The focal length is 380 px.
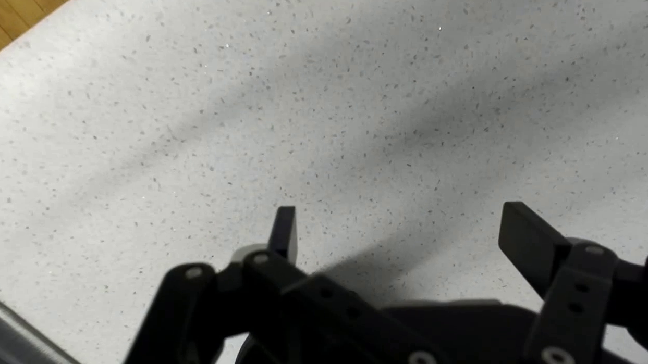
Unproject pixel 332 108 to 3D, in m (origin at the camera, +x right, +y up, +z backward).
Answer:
(0.006, 0.052, -0.266)

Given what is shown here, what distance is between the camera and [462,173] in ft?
0.967

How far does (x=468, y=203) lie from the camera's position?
1.003 feet

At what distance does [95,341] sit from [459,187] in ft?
1.085

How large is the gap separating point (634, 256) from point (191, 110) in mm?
396

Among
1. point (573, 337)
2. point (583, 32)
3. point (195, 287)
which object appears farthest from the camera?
point (583, 32)

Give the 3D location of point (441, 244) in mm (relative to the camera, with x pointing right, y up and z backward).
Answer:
(99, -52, -319)

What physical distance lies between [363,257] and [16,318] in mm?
287

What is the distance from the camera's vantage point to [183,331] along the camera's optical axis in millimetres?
85

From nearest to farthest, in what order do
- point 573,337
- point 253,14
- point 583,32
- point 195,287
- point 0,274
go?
point 573,337, point 195,287, point 253,14, point 583,32, point 0,274

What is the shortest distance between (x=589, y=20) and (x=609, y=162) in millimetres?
115

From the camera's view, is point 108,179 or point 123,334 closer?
point 108,179

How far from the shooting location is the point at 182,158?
0.271 metres

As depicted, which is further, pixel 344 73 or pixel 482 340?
pixel 344 73

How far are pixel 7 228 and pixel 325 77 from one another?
0.842ft

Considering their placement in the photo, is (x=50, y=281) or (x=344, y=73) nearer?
(x=344, y=73)

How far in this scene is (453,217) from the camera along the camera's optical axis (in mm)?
310

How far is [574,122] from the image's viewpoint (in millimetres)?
285

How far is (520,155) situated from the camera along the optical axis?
0.293m

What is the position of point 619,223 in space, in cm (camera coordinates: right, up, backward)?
(25.4, -3.6, -32.6)

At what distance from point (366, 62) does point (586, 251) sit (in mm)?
182

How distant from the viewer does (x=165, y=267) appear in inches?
12.03

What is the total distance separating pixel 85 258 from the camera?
296 mm
